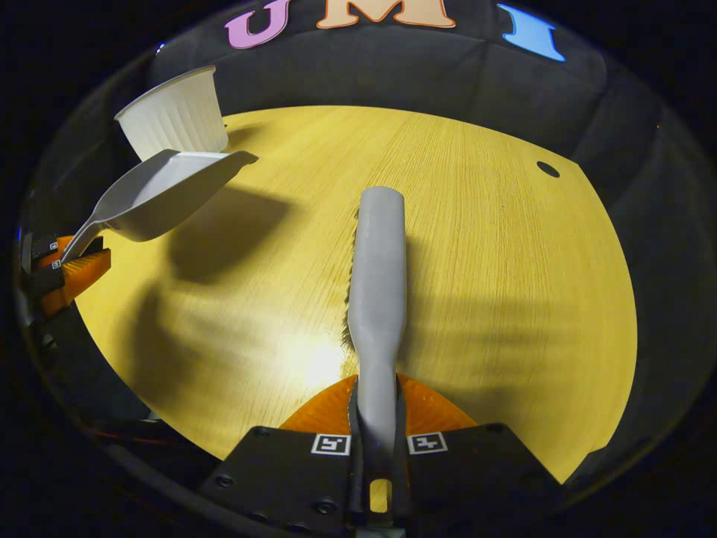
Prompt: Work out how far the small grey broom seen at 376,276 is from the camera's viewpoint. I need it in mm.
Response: 125 millimeters

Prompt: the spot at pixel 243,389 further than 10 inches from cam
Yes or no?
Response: no

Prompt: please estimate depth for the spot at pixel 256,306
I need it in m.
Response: 0.19 meters

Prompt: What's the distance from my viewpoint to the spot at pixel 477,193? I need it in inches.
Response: 10 inches

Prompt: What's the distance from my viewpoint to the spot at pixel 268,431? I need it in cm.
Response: 7 centimeters

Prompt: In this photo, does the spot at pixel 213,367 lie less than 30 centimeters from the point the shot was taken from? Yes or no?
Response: yes

